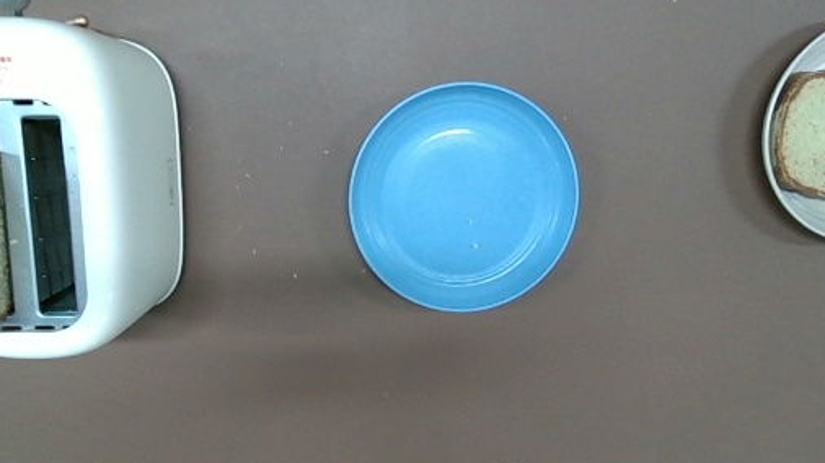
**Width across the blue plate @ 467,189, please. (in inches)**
7.7

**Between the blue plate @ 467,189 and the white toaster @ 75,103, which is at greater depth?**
blue plate

